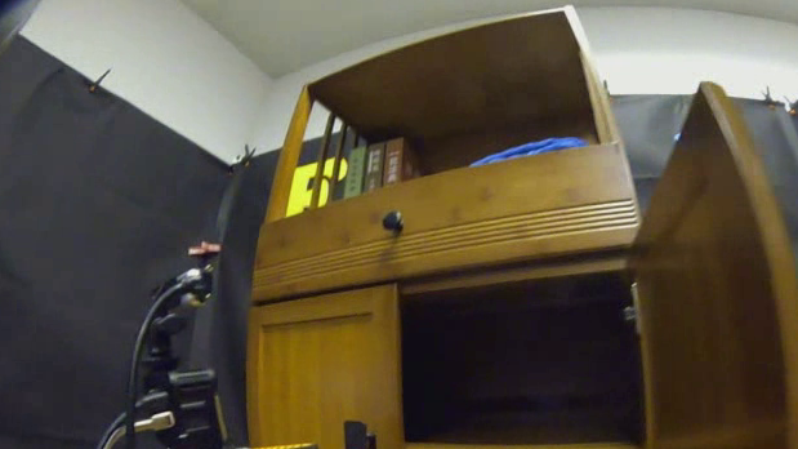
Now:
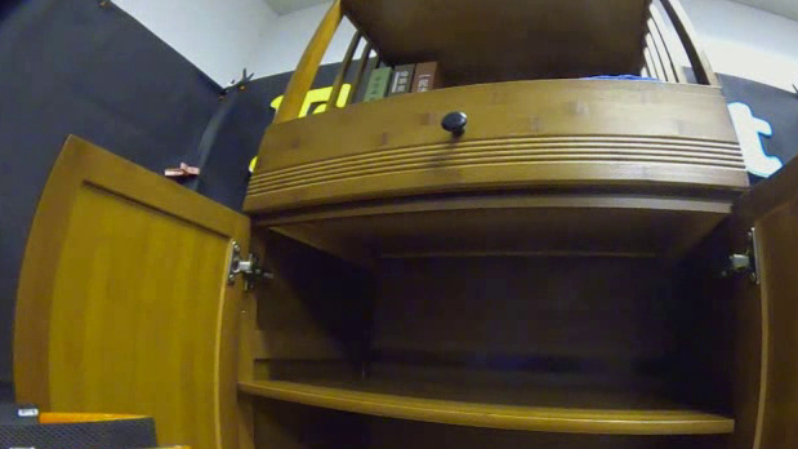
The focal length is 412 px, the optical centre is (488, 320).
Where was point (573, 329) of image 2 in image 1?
[547, 370]
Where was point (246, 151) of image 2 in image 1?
[253, 236]
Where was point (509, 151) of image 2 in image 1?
[438, 241]
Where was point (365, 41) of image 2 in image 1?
[340, 121]
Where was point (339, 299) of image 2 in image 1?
hidden
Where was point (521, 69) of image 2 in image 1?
[483, 129]
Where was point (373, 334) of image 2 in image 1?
hidden
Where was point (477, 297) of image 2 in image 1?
[463, 349]
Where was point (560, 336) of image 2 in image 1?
[537, 377]
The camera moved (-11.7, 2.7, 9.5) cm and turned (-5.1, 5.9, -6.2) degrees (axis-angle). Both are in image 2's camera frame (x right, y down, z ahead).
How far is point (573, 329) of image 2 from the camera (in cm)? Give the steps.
Match in image 1: (547, 370)
Lens distortion: too large to triangulate
Depth by eye ≈ 67.3 cm
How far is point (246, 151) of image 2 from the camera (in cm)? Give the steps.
Match in image 1: (253, 236)
Lens distortion: too large to triangulate
Depth by eye ≈ 96.8 cm
